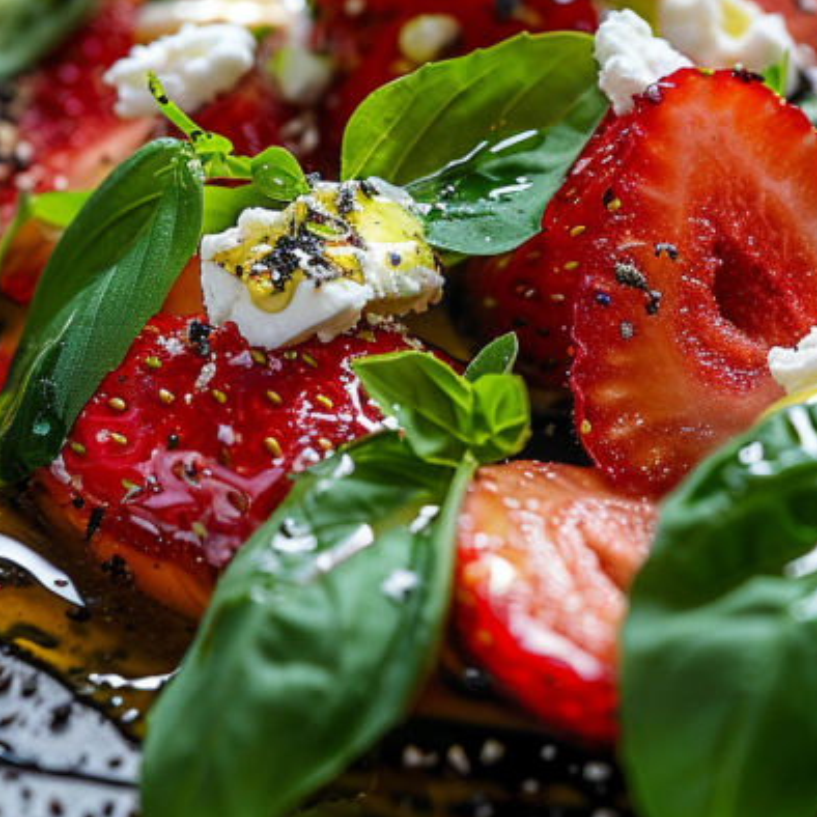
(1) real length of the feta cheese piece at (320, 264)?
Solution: 1.8 centimeters.
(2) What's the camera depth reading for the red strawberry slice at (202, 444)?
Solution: 22.0 centimeters.
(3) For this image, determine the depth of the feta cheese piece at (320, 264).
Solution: 21.9 centimeters.
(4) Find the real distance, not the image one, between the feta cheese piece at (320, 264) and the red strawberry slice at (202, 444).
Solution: 1.7 centimeters.
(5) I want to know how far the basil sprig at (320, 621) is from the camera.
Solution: 19.8 centimeters.
